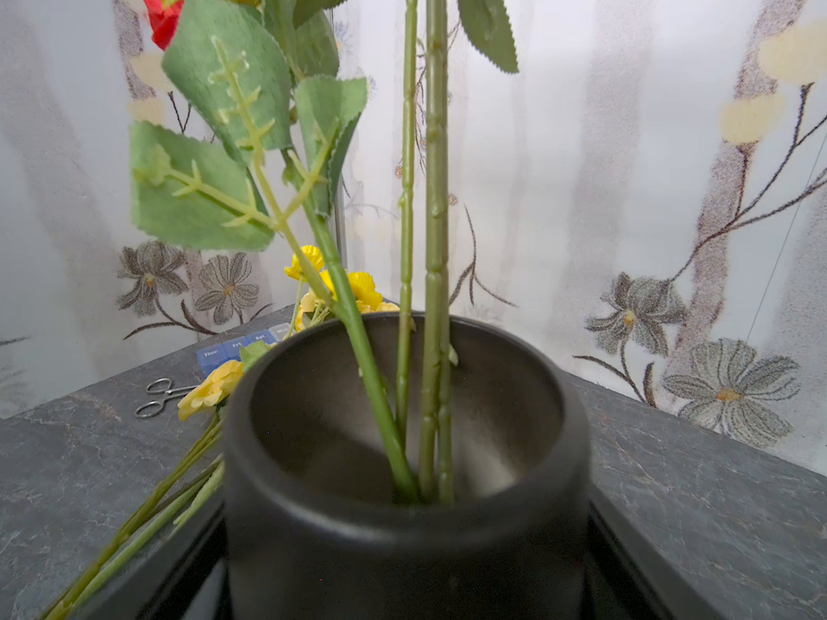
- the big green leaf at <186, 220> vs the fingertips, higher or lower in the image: higher
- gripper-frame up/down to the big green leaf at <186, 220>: up 6.2 cm
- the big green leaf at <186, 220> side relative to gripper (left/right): left
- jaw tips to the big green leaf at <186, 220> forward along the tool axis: 2.4 cm
